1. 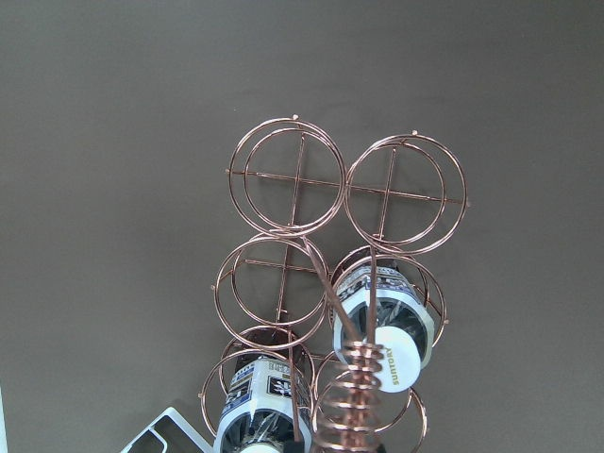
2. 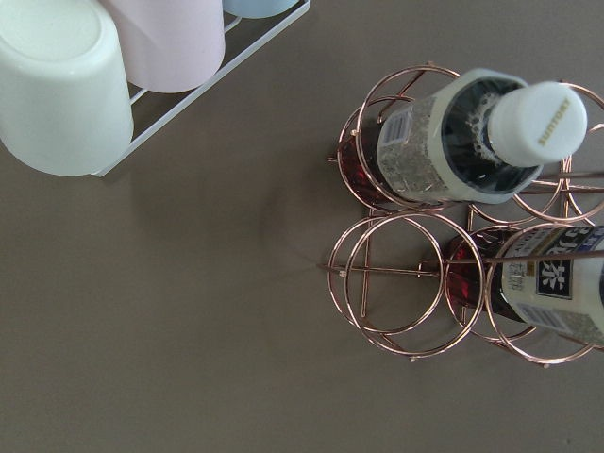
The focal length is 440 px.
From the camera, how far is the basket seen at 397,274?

Around 37.8 cm.

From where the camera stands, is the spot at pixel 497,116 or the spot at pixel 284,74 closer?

The spot at pixel 497,116.

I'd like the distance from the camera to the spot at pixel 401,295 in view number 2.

Around 37.8 cm.

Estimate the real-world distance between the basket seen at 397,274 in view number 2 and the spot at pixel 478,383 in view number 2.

Around 12.1 cm.

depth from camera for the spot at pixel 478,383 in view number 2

Around 38.5 cm.

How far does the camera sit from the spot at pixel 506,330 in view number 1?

Around 43.0 cm.

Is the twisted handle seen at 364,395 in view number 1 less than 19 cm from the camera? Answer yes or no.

No.

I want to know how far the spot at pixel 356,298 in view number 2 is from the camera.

Around 37.4 cm.

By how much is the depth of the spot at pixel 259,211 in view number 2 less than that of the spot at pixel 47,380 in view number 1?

9.1 cm.

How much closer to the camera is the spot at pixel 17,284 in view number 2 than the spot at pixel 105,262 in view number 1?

9.8 cm.

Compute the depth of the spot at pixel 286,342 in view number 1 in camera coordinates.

Around 41.8 cm.

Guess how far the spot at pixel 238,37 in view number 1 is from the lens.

Around 41.2 cm.

